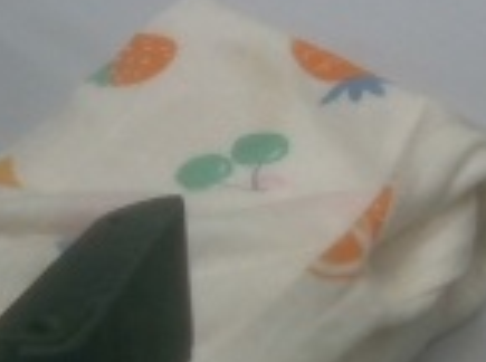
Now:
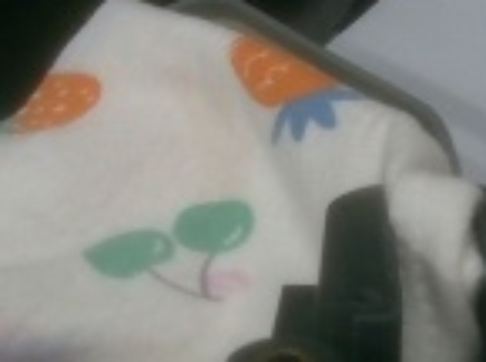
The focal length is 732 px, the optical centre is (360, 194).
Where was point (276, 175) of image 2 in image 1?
moved
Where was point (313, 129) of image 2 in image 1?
moved
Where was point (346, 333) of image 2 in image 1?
on the gripper
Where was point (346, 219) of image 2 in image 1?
on the gripper
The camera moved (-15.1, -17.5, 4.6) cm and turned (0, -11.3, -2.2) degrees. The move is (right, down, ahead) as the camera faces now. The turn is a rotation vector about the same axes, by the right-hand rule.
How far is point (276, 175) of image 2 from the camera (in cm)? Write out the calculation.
In image 1: it moved, so can't triangulate
Depth by eye ≈ 13.1 cm
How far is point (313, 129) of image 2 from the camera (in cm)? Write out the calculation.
In image 1: it moved, so can't triangulate
Depth by eye ≈ 13.4 cm
